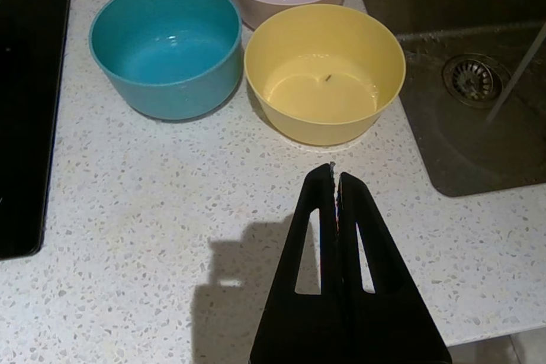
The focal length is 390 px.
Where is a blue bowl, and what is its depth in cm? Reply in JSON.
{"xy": [165, 29], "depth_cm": 33.9}
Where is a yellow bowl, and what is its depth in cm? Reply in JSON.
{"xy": [326, 63], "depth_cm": 34.5}
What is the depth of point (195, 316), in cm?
25.5
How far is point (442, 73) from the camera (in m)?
0.357
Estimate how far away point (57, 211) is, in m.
0.285
